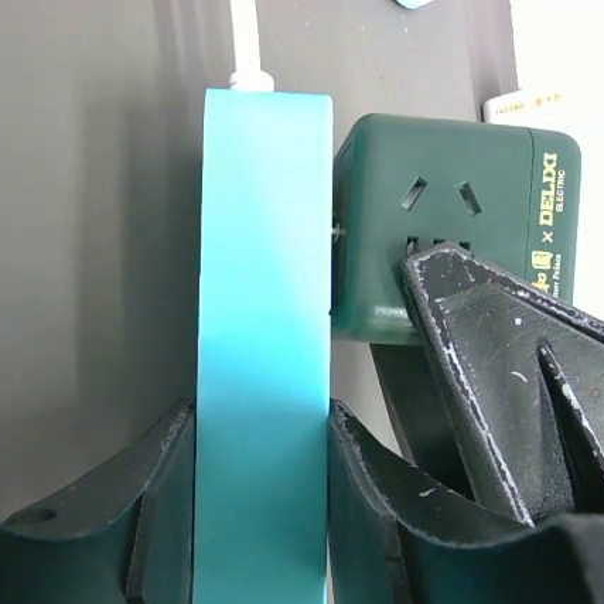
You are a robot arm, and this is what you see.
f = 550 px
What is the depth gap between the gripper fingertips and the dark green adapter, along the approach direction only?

0.040 metres

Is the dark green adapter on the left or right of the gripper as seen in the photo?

right

